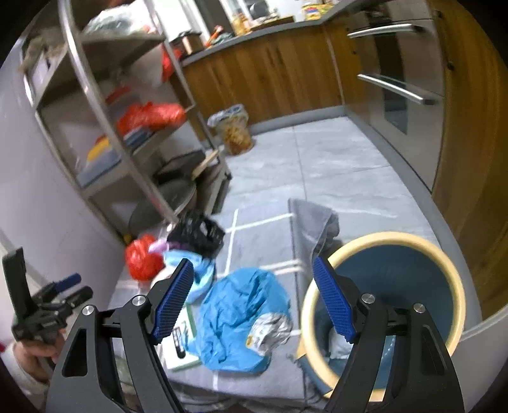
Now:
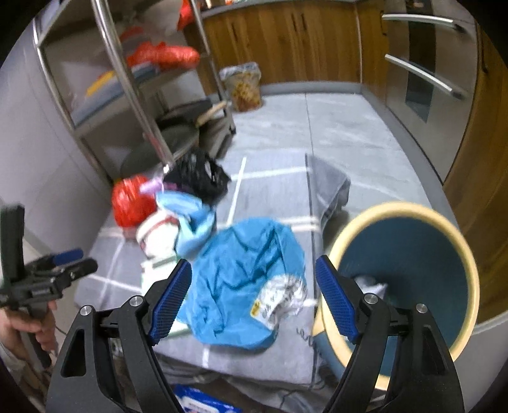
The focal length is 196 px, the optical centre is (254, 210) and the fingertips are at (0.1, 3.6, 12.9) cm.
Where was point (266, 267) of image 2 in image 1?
[255, 308]
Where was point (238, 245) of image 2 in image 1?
[234, 291]
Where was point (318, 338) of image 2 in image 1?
[302, 361]
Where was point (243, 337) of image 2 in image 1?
[241, 363]
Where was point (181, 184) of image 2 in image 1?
[182, 243]
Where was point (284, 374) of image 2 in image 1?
[279, 392]
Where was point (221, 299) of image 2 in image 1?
[222, 335]
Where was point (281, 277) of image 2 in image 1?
[267, 315]
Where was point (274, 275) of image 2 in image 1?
[262, 314]
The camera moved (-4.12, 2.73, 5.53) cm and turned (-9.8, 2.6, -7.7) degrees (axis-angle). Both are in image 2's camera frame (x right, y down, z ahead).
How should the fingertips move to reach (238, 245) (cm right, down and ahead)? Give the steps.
Match in image 1: (234, 291)
Lens distortion: too large to triangulate
Depth by eye ≈ 27.0 cm
Right of the camera ≈ -2.2 cm
Down from the camera ≈ 5.0 cm
From the fingertips = (right, down, depth) - fingertips = (-2.2, 5.0, 27.0) - (0.1, 3.6, 12.9) = (-2.3, 1.4, 14.1) cm
Would closing now pinch that exact spot? no
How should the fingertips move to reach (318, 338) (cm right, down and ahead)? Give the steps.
Match in image 1: (302, 361)
Lens distortion: too large to triangulate
Depth by eye ≈ 16.8 cm
Right of the camera ≈ 6.9 cm
Down from the camera ≈ 13.8 cm
From the fingertips = (right, down, depth) - fingertips = (6.9, 13.8, 16.8) - (0.1, 3.6, 12.9) = (6.8, 10.2, 3.9) cm
Would closing now pinch that exact spot? no
